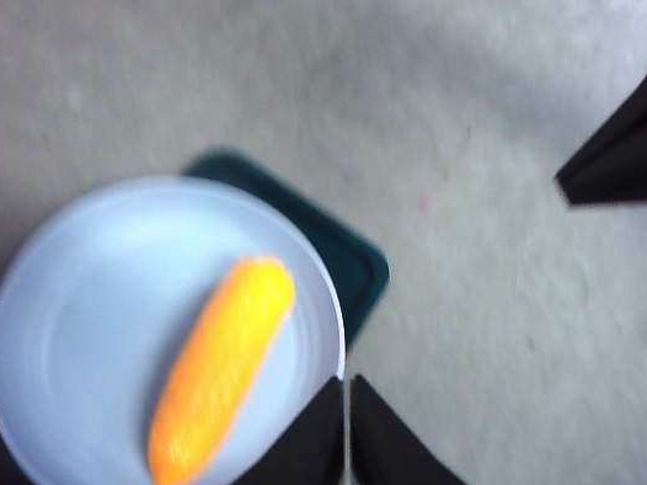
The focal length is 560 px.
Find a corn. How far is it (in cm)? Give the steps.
Position in the image: (218, 372)
Opposite edges: (180, 357), (248, 391)
Apparent span = sqrt((248 - 180)^2 + (391 - 357)^2) = 76 px
Actual span ≈ 4.5 cm
Depth = focal length * actual span / apparent span = 560 * 4.5 / 76 = 33.2 cm
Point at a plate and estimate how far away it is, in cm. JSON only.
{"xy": [79, 330], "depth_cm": 34.5}
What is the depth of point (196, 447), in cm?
31.3
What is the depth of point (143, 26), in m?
0.461
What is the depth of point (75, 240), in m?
0.353
